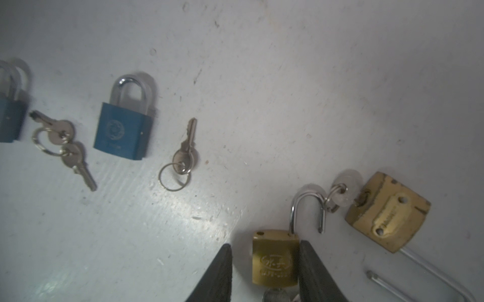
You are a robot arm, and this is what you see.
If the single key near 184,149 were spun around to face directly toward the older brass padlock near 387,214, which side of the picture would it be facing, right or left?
right

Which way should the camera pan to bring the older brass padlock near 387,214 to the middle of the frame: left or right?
right

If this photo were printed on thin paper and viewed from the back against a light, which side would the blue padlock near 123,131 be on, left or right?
right

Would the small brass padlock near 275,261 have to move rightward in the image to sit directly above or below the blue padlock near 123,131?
no

